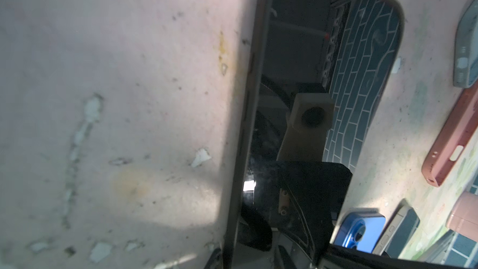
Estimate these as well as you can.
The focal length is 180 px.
Q1. Is moving up or moving down in the wrist cam view what aims the gripper at the phone at (304, 57)?
A1. Up.

Q2. Robot, how far forward along the tool axis is the phone at (304, 57) from your fingertips in cm?
A2. About 3.1cm.

Q3. Sideways move to line up with the phone at (304, 57), please. Use cm.
A3. Right 2.7cm.

